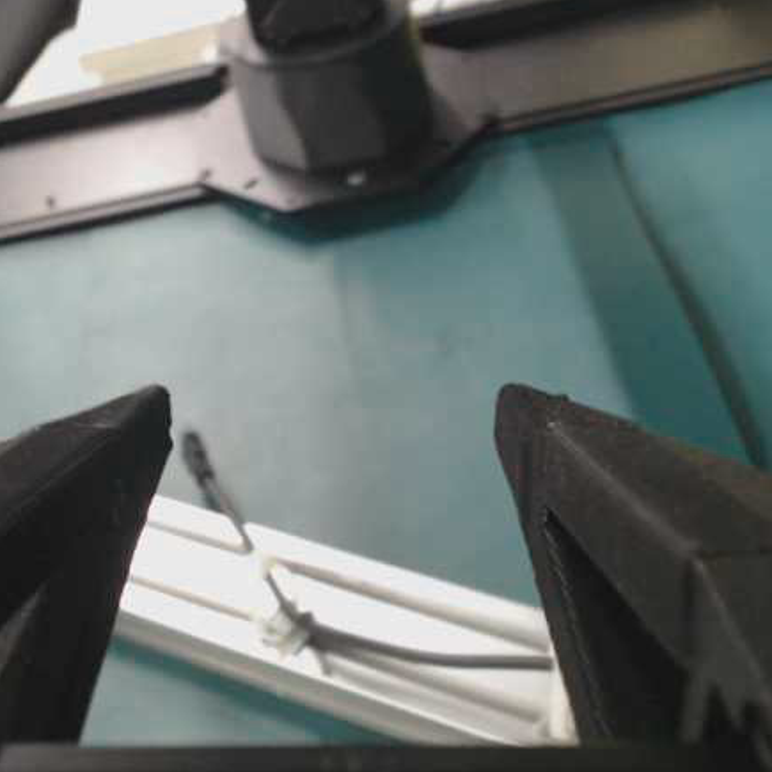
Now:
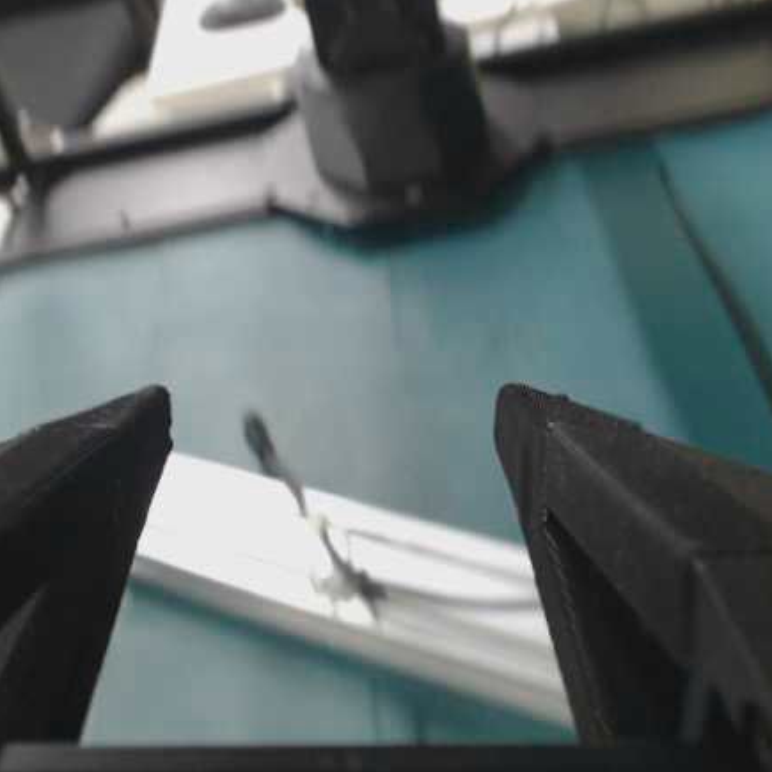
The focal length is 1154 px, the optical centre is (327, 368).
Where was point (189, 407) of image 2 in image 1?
hidden
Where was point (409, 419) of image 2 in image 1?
[357, 435]
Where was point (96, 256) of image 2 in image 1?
[21, 246]
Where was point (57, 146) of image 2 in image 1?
out of view
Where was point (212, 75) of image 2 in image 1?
[141, 36]
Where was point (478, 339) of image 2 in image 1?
[428, 344]
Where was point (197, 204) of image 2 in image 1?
[128, 187]
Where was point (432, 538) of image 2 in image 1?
[384, 574]
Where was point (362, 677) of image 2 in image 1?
[314, 731]
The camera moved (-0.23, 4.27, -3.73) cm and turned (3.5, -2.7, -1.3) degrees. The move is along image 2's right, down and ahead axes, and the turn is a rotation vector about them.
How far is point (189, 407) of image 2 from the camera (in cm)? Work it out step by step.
Match in image 1: hidden, so can't triangulate
Depth by eye ~ 66.8 cm
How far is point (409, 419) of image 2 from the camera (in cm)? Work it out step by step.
Match in image 1: (357, 435)
Lens distortion: small
Corrected for the turn = (357, 435) rotated by (-3.5, 2.7, 1.3) degrees = (410, 508)
Parallax in y = 508 - 419 = 89 px
Pixels from centre = 508 - 368 = 140 px
Depth = (focal length * move down - pixels from centre * move ahead) / parallax = (1154 * 4.27 - 140 * (-3.73)) / 89 = (4927.58 - (-522.2)) / 89 = 5449.78 / 89 = 61.2 cm
